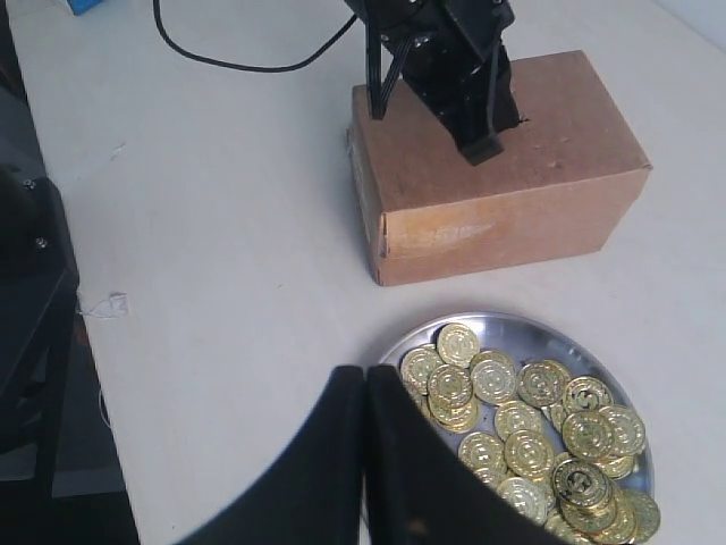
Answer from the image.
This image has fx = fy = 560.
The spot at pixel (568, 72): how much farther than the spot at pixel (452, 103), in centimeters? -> 12.5
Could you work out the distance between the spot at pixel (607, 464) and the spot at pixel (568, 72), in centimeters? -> 29.8
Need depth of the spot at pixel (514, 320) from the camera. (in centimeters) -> 43.6
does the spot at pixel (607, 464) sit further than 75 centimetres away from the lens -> Nope
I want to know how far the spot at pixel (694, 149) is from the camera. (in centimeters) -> 54.3
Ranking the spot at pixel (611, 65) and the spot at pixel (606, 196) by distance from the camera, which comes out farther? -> spot at pixel (611, 65)
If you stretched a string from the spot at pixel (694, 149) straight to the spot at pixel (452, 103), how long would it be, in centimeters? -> 34.1
